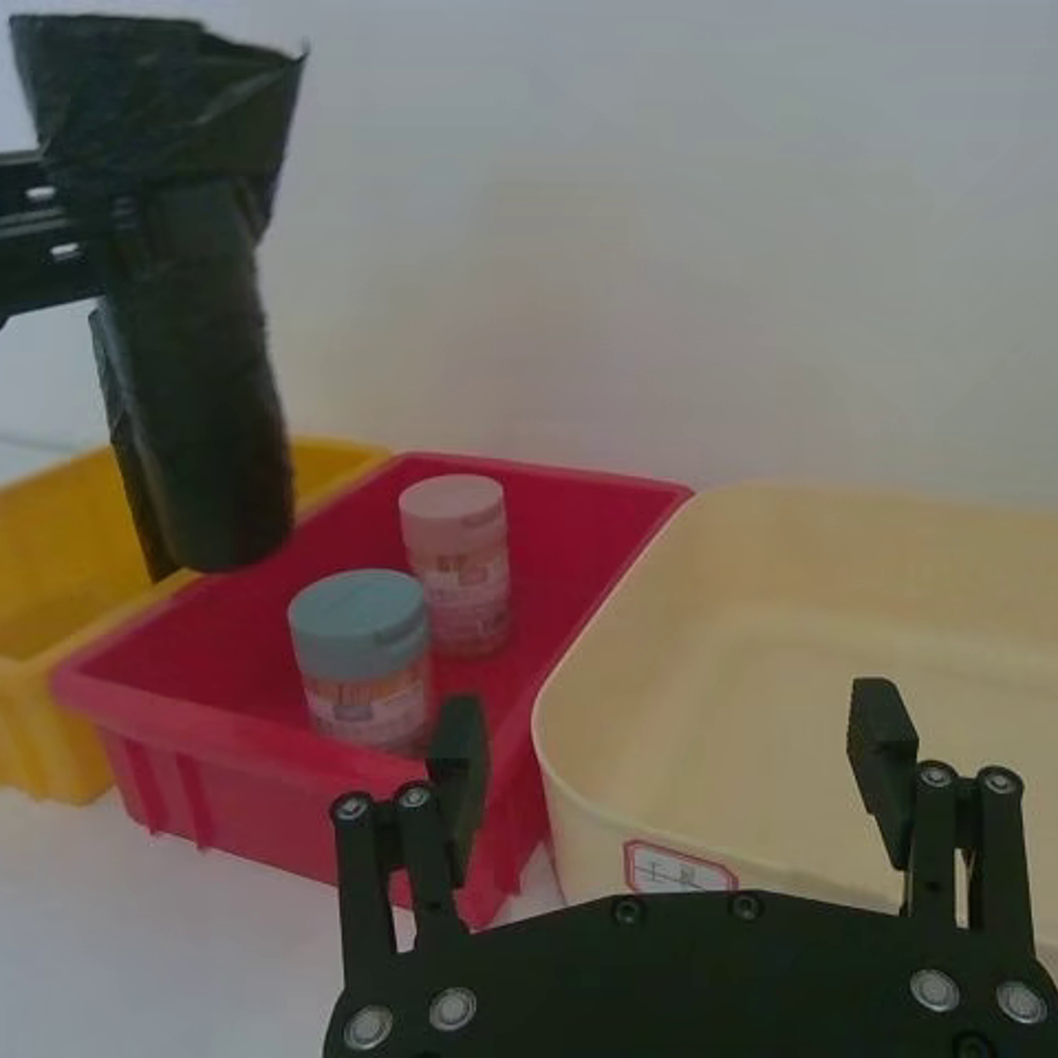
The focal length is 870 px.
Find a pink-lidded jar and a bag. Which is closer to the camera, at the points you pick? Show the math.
Pink-lidded jar: pixel (452, 560), depth ~ 39.6 cm
Bag: pixel (190, 373), depth ~ 23.5 cm
Comparison: 23.5 < 39.6
Answer: bag
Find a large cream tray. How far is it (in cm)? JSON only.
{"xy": [990, 684], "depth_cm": 40.6}
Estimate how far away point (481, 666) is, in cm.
42.1
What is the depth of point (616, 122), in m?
0.456
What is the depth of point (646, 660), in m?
0.375
